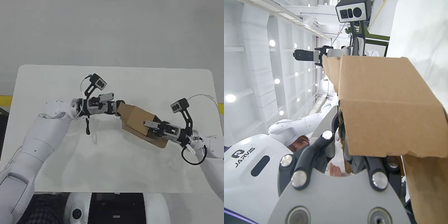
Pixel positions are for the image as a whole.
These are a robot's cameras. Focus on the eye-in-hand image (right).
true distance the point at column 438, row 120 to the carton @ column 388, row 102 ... 35 millimetres.
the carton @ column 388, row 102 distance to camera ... 72 millimetres.
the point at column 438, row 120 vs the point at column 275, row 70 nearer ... The point at column 438, row 120.
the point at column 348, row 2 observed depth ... 178 millimetres.
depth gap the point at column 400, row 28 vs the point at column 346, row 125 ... 308 millimetres.
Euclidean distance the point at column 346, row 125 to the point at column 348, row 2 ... 243 millimetres.
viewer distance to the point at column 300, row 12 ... 3912 millimetres.
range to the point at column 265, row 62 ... 4010 millimetres.
